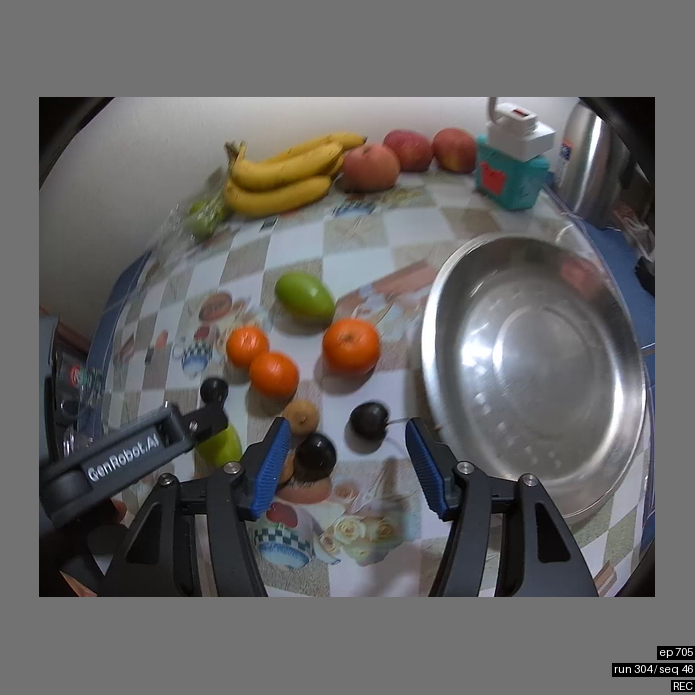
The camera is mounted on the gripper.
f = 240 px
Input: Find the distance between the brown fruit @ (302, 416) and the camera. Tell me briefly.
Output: 14.7 centimeters, roughly.
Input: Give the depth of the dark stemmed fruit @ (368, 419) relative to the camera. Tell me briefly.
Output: 14.0 centimeters, roughly.
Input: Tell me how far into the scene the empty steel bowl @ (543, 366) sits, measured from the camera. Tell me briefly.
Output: About 13.7 centimeters from the camera.
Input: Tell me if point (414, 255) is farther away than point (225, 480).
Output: yes
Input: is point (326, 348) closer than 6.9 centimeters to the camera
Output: no
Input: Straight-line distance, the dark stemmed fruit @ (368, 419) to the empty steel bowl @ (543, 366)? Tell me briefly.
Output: I get 14.4 centimeters.
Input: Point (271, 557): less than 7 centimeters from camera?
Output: no
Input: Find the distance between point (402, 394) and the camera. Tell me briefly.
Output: Roughly 15.8 centimeters.
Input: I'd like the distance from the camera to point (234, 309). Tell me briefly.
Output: 22.3 centimeters, roughly.
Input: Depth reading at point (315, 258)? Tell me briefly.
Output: Estimated at 21.7 centimeters.
